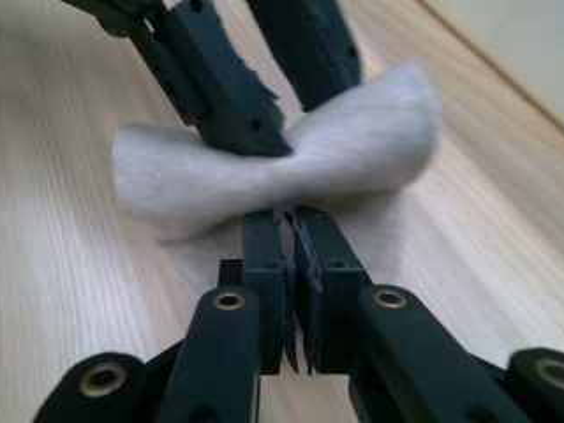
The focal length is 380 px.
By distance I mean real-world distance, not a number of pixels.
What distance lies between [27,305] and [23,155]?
2.67 inches

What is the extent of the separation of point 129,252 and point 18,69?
4.88 inches

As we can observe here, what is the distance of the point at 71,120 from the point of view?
163 mm

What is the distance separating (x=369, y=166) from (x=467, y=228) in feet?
0.233

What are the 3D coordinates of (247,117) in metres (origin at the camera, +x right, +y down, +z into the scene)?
(-0.008, -0.021, 0.085)

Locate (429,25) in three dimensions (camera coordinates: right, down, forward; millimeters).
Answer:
(75, -95, 201)

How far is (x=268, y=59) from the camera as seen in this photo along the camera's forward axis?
0.186m

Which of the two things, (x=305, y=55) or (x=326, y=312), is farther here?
(x=305, y=55)

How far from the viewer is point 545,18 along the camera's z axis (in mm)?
153

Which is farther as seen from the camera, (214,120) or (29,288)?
(29,288)

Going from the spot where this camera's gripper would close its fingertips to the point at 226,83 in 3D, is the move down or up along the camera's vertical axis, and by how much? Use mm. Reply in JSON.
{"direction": "up", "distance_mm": 34}

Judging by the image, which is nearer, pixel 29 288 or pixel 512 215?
pixel 29 288

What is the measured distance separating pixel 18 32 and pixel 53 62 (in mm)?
37

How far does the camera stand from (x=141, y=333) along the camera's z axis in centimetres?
11.8

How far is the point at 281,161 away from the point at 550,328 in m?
0.104

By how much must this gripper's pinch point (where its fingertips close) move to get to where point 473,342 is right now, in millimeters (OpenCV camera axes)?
(59, 34, 9)

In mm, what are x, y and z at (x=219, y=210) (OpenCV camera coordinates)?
(-16, 0, 96)

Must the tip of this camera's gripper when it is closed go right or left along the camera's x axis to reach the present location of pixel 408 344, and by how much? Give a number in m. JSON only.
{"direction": "right", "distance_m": 0.017}

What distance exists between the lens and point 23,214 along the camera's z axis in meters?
0.138

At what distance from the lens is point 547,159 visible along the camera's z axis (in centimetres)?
15.9

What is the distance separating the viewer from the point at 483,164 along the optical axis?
0.516ft

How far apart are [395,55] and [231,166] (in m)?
0.133

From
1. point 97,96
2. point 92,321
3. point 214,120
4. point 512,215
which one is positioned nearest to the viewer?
point 214,120

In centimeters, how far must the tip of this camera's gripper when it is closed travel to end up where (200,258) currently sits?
3.0

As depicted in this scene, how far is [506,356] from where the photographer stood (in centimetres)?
12.0

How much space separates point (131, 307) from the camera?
12.2 cm

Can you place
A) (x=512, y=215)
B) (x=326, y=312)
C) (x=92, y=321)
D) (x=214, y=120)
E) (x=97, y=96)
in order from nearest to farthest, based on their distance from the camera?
(x=326, y=312) < (x=214, y=120) < (x=92, y=321) < (x=512, y=215) < (x=97, y=96)
